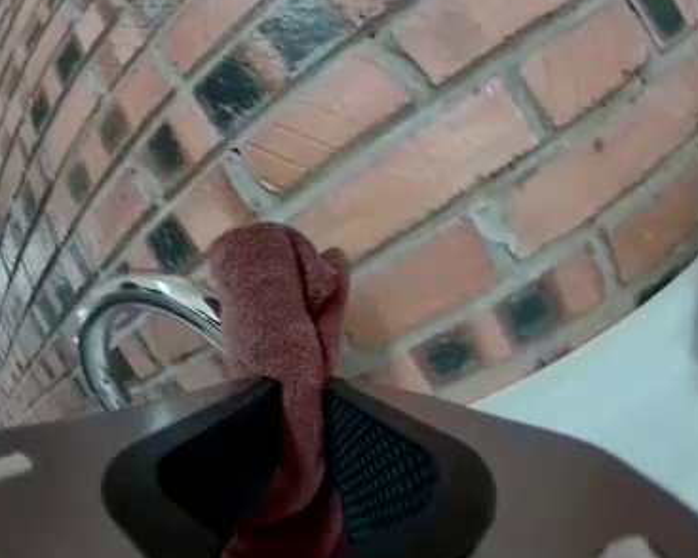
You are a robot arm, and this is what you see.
1. Range to the surface at (286, 170)?
I'd estimate 17.6cm.
2. How far into the scene is the cloth at (276, 330), counting from the camera?
Close to 10.6cm.
3. Which one is farther, camera-wise: the surface at (149, 197) or the faucet at (96, 334)?
That's the surface at (149, 197).
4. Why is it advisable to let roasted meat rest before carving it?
Resting allows the meat to retain more of its juices when it is carved.
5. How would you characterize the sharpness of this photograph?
The photograph is somewhat soft and lacks crisp fine detail.
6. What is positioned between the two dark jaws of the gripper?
A reddish cloth is positioned between the two jaws.
7. The surface at (212, 29) is how far from the camera?
Approximately 14.6cm.
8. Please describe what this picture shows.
The picture shows a gripper with a reddish cloth between its jaws, in front of a brick-patterned wall, with a curved shiny metal pipe resembling a faucet to the left and a smooth pale surface to the right.
